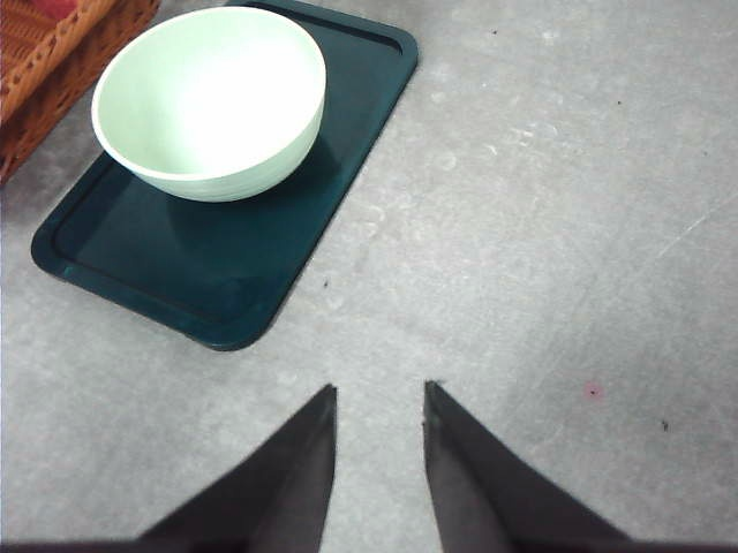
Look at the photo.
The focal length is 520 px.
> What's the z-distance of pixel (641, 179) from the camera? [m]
0.333 m
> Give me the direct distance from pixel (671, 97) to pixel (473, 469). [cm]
36.7 cm
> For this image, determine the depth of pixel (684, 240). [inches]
12.3 in
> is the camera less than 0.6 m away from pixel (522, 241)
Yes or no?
yes
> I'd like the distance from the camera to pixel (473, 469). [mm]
84 mm
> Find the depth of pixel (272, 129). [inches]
13.6 in
